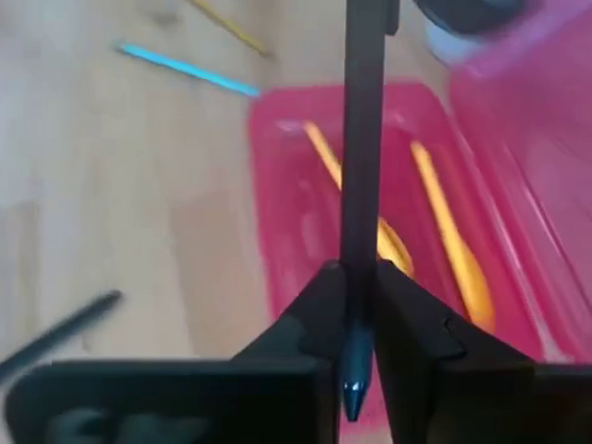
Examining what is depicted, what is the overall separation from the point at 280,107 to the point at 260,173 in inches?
2.52

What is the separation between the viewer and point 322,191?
0.30 meters

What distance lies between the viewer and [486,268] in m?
0.26

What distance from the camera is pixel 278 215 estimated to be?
0.978 ft

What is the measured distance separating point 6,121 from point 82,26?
0.438ft

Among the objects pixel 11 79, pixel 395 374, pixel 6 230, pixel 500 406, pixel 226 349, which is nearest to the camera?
pixel 500 406

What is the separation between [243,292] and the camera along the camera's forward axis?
27.2cm

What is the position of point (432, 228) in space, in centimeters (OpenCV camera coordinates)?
(9.9, 0.5, 28.3)

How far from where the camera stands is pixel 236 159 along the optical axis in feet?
1.07

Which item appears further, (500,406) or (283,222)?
(283,222)

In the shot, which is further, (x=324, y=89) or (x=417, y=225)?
(x=324, y=89)

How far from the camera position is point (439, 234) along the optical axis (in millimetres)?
280

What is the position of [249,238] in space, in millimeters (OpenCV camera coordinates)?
(-33, 12, 292)

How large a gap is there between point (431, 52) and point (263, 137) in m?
0.18

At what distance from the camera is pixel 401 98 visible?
1.074ft

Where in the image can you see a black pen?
[358, 147]

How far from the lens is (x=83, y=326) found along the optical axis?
0.27m

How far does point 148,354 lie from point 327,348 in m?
0.23
